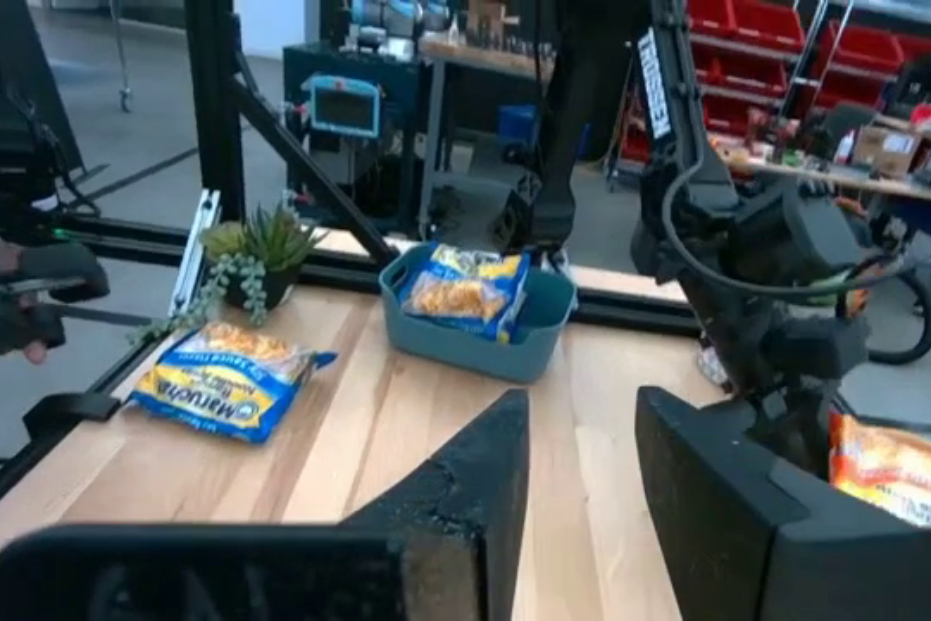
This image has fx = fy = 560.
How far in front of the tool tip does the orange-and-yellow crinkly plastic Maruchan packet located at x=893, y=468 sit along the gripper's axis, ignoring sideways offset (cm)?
25.1 cm

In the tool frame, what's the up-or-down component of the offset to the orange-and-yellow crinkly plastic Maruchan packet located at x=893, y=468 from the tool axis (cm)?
Down by 19.7 cm

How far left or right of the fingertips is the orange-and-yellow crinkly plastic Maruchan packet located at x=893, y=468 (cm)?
Right by 26.3 cm

